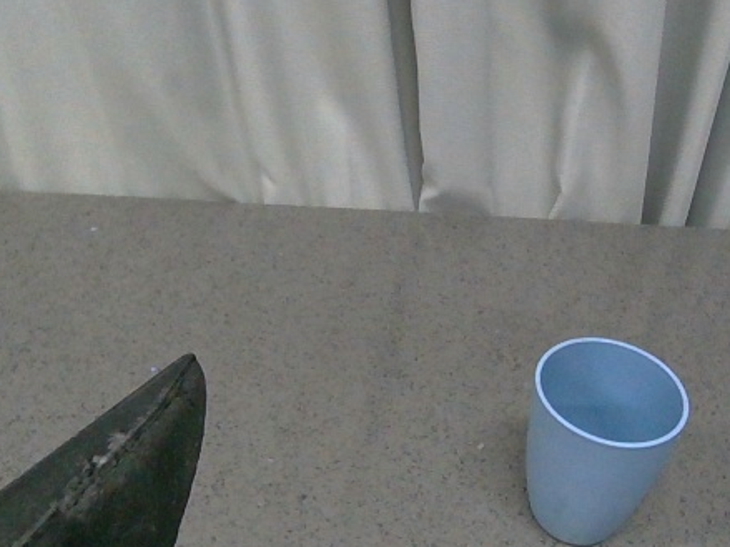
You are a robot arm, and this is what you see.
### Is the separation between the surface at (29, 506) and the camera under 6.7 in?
yes

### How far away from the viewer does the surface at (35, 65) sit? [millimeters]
627 mm, roughly.

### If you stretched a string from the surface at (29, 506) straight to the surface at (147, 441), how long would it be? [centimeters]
Close to 1.5 cm.

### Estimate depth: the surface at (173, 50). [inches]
It's about 24.1 in away.

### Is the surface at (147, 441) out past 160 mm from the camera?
no

